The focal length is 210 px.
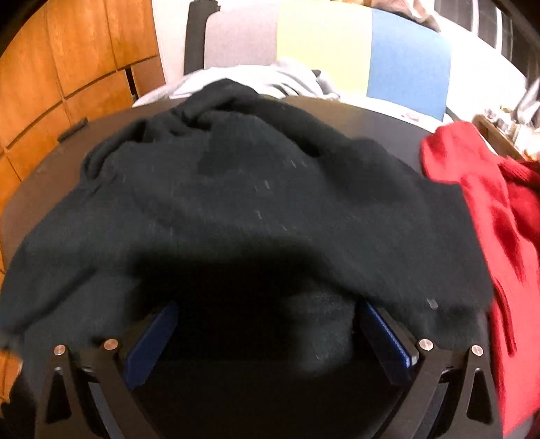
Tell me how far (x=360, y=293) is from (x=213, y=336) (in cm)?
7.8

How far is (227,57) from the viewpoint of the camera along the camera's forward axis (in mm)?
768

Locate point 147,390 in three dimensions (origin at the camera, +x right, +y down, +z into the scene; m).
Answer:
(-0.065, 0.088, 0.073)

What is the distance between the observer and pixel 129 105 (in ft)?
3.078

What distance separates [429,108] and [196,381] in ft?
3.369

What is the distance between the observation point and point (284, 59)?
2.226ft

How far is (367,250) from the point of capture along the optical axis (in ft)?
0.333

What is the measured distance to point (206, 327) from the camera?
9.9 centimetres

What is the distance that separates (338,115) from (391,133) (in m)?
0.088

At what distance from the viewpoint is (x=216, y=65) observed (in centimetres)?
80.5

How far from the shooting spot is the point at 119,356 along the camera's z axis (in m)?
0.049

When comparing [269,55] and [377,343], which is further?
[269,55]

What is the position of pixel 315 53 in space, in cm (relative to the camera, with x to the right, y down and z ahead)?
(17.9, -66.7, 66.1)

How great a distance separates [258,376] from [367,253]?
8.1cm

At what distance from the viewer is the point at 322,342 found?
9.1 centimetres

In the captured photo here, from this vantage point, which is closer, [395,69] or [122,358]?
[122,358]

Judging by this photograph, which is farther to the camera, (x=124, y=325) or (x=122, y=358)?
(x=124, y=325)
